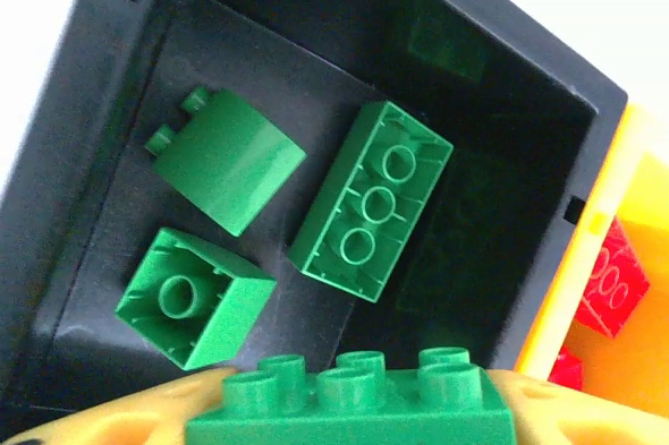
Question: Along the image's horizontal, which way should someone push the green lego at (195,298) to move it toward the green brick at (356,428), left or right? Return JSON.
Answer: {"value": "right"}

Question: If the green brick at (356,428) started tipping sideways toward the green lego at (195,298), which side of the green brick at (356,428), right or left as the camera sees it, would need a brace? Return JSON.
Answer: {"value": "left"}

